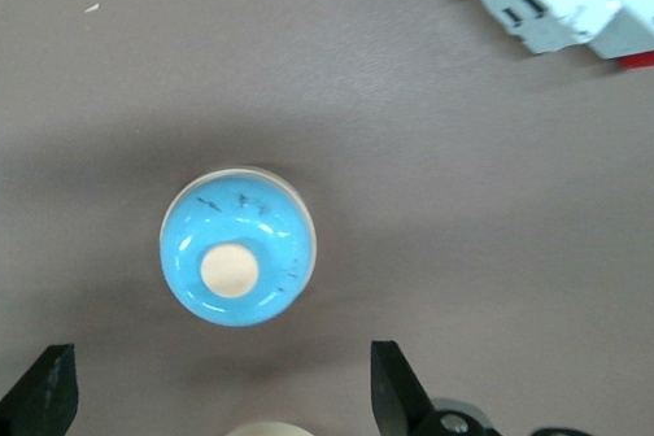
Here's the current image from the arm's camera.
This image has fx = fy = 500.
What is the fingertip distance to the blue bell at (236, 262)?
roughly 30 millimetres
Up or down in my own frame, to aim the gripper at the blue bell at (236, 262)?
up
